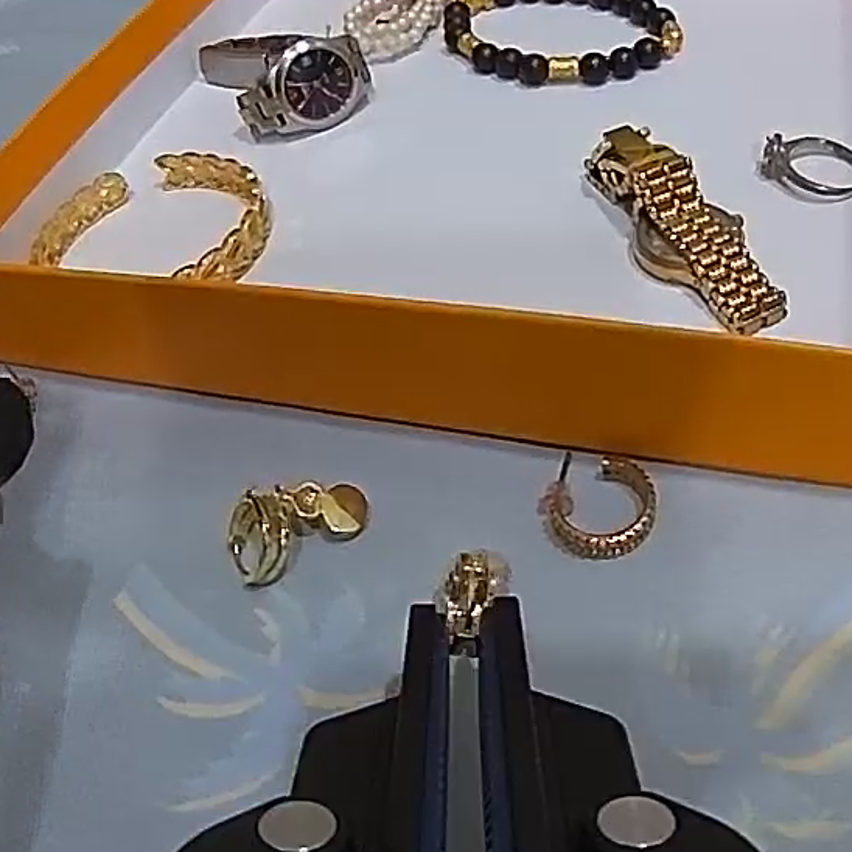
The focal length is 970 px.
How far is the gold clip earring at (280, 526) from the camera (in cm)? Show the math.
True size ≈ 2.5 cm
Edges: (229, 552), (358, 487)
Size in the image = sqrt((358 - 229)^2 + (552 - 487)^2) = 144 px
Distance from the camera = focal length * true size / size in the image = 970 * 2.5 / 144 = 16.8 cm
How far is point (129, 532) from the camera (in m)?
0.17
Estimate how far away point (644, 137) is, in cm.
20.0
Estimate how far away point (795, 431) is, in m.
0.14
